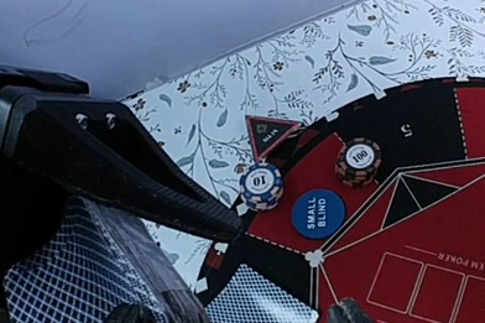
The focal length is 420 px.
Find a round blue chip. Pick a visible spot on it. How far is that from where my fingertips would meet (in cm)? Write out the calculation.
Where the fingertips would meet: pixel (235, 321), depth: about 9.3 cm
Round blue chip: pixel (319, 209), depth: about 36.6 cm
Ahead = object depth - fingertip depth = 36.6 - 9.3 = 27.3 cm
Right of the fingertips: about 8.0 cm
Down from the fingertips: about 4.1 cm
Distance = sqrt(ahead^2 + right^2 + down^2) = sqrt(27.3^2 + 8.0^2 + 4.1^2) = 28.7 cm
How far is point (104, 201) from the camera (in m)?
0.121
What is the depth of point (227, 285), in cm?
34.9
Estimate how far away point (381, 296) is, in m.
0.302
